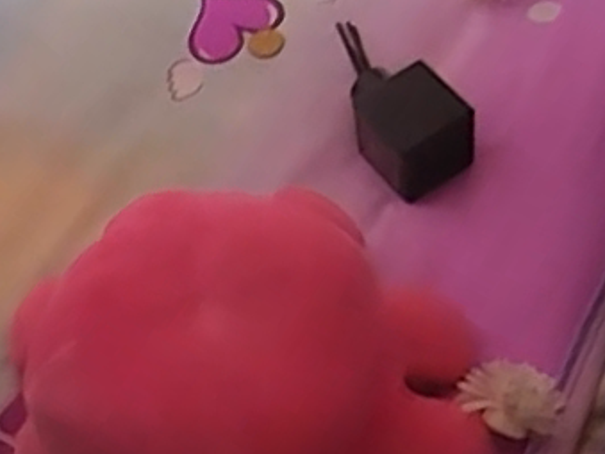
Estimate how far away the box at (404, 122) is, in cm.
53.5
